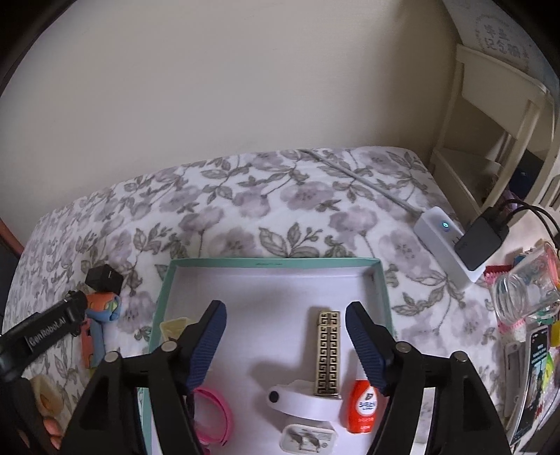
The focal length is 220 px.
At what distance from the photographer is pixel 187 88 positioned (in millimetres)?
280

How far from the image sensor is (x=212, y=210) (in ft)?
0.996

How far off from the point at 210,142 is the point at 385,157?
13.42 inches

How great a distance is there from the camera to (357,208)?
287mm

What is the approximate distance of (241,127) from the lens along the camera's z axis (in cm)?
35.4

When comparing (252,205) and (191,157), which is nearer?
(252,205)

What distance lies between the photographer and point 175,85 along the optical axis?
0.271 meters

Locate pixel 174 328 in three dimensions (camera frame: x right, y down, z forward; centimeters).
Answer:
(-9.5, 7.1, 16.0)

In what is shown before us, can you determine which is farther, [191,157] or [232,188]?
[191,157]

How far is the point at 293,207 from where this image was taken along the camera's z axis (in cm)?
29.5

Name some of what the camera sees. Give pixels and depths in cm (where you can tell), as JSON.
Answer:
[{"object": "black adapter", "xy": [480, 241]}, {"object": "phone", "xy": [539, 360]}, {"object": "cream hair clip", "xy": [173, 325], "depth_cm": 16.1}, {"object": "red bottle", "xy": [362, 406], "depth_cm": 13.6}, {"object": "teal box", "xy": [273, 262], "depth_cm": 22.0}, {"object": "white plug", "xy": [308, 438]}]

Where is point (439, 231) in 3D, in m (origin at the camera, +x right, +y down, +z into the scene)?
(0.197, -0.019, 0.221)

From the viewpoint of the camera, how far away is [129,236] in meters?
0.292

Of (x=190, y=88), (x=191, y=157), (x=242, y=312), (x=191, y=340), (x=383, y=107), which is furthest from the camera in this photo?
(x=191, y=157)

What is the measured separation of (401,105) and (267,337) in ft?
1.525

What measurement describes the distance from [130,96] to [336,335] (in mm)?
517

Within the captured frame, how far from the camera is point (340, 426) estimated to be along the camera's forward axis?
142 millimetres

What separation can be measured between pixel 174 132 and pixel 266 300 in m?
0.366
